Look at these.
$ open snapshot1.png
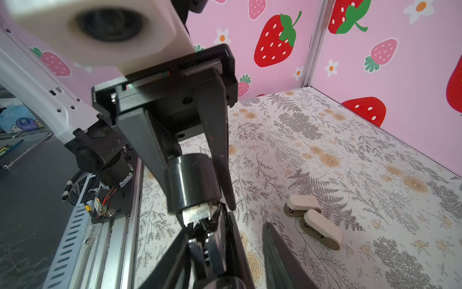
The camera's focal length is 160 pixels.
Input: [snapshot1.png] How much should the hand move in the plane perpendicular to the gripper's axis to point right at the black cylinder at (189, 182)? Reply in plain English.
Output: 0.017 m to the left and 0.036 m up in the gripper's own frame.
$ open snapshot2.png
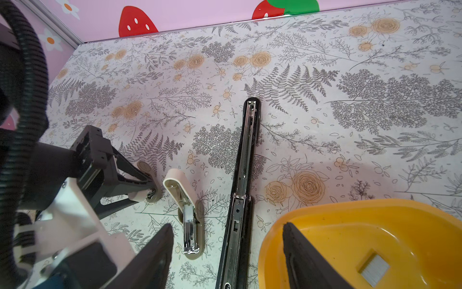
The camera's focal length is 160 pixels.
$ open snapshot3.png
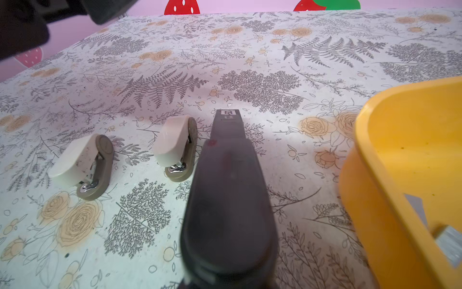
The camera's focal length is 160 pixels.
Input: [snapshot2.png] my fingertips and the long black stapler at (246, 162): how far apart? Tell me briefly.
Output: Approximately 0.126 m.
